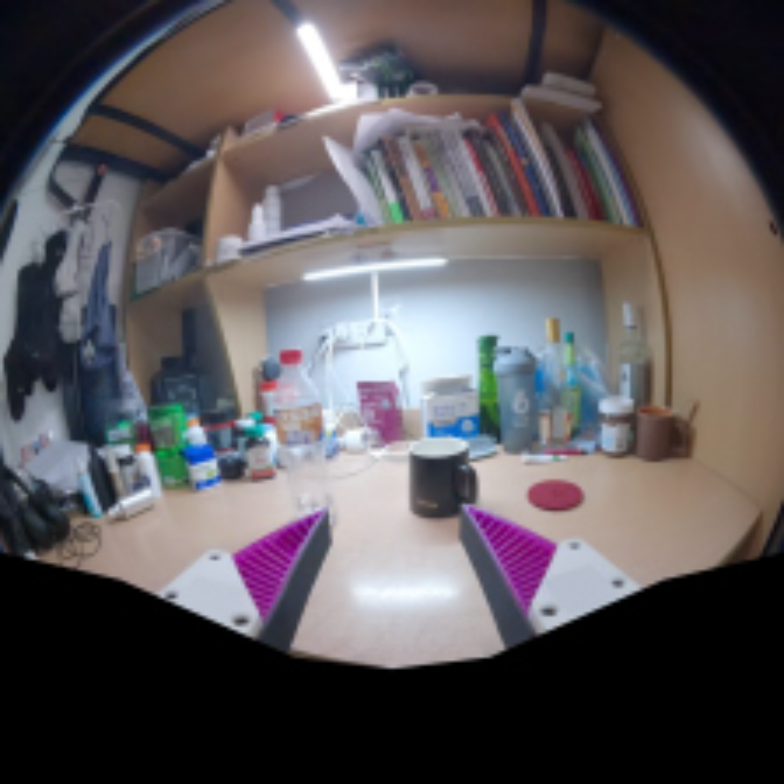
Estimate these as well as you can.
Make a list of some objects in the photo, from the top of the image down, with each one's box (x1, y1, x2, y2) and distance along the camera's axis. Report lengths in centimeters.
book: [438, 126, 486, 217]; 51.2 cm
book: [462, 130, 500, 217]; 50.9 cm
book: [396, 133, 438, 220]; 49.3 cm
book: [567, 147, 602, 220]; 45.7 cm
clear glass bottle: [616, 301, 651, 410]; 52.5 cm
green bottle: [480, 336, 500, 441]; 68.9 cm
gray shaker bottle: [494, 346, 536, 455]; 59.0 cm
black mug: [410, 438, 480, 518]; 40.5 cm
red round coaster: [528, 480, 584, 511]; 41.1 cm

